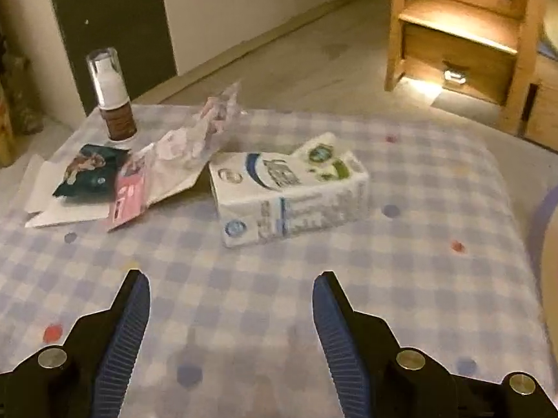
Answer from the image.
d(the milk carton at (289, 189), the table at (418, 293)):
111 millimeters
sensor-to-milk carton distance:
261 millimeters
